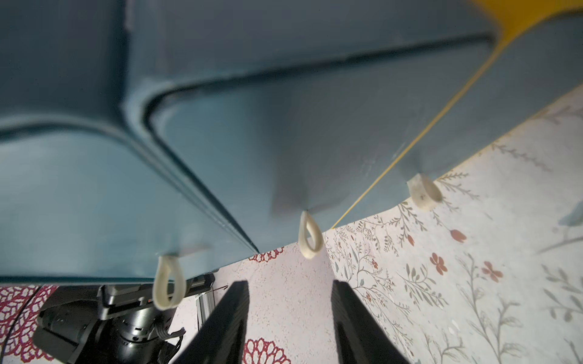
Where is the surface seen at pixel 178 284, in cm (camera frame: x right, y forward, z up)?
(-5.8, 10.6, -5.2)

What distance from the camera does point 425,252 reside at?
19.4 centimetres

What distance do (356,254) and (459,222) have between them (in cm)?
23.1

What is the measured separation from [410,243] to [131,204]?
0.238m

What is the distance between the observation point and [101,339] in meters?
0.230

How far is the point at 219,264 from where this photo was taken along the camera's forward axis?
0.536 ft

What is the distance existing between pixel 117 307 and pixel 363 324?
0.771 feet

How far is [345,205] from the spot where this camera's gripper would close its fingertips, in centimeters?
5.5

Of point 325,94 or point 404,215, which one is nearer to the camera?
point 325,94

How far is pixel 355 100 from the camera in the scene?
0.149 ft

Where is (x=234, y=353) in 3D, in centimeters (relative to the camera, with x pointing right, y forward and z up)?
(-2.0, 7.3, -5.8)

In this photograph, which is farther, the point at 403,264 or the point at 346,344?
the point at 403,264

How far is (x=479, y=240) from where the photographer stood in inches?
5.52

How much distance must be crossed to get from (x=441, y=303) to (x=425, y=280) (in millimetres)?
20

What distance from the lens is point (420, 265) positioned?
206 mm

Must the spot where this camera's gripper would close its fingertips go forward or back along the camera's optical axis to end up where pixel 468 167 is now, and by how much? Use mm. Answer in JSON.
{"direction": "forward", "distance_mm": 40}

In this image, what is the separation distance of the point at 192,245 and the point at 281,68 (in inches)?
3.63

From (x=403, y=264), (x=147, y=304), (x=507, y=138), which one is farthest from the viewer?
(x=403, y=264)

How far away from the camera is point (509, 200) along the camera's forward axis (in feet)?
0.386

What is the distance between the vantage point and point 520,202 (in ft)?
0.371

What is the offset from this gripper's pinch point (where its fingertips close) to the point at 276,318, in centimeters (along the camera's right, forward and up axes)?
(-3.7, 49.9, -33.1)

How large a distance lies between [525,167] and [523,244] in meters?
0.042

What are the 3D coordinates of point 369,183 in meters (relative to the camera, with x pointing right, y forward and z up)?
(0.040, 0.101, -0.002)

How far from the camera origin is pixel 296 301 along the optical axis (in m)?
0.611

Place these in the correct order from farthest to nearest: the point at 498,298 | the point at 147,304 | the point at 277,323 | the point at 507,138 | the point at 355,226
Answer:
the point at 277,323, the point at 355,226, the point at 147,304, the point at 498,298, the point at 507,138

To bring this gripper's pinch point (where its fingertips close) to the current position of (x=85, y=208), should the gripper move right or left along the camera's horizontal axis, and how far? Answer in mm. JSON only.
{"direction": "left", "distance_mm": 52}

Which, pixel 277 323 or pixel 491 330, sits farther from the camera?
pixel 277 323
